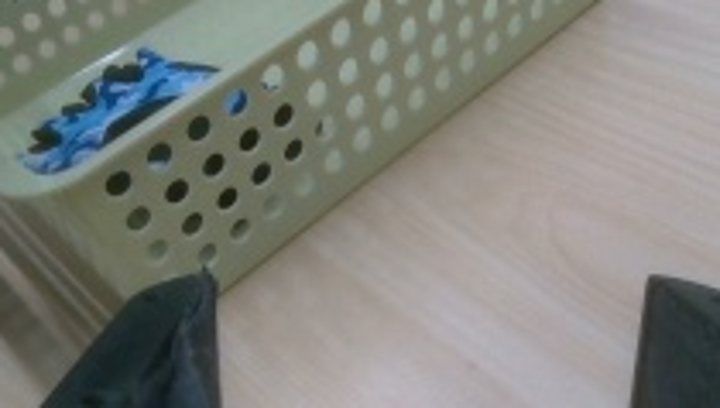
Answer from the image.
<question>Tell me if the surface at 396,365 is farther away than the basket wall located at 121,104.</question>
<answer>no</answer>
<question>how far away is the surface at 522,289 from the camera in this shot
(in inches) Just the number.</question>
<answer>9.9</answer>
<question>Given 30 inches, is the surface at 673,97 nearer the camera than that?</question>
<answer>yes</answer>
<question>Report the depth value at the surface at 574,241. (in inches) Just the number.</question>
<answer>10.3</answer>
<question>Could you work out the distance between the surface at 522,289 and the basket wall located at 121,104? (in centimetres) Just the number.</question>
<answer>19.5</answer>
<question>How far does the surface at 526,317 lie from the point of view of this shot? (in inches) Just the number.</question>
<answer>9.5</answer>
